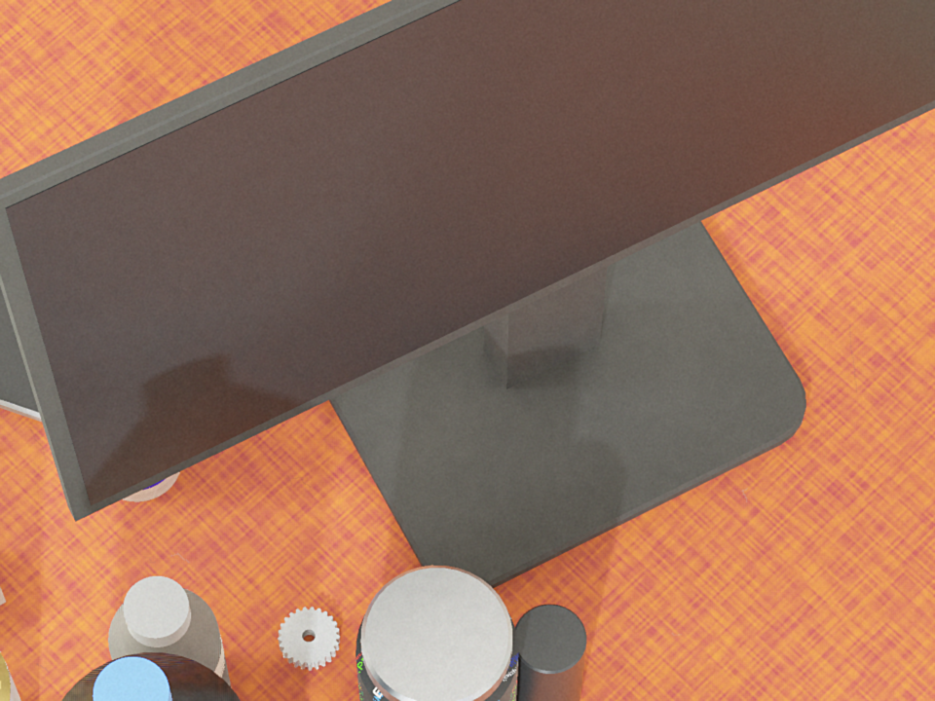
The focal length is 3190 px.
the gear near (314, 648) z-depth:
5.2 ft
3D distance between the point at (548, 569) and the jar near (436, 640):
0.6 ft
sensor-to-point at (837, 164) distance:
5.6 ft
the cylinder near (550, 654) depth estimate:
5.0 ft
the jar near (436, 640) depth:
4.8 ft
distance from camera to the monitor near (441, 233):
4.7 ft
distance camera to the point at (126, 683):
4.2 ft
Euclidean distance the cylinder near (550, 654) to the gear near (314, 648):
0.5 ft
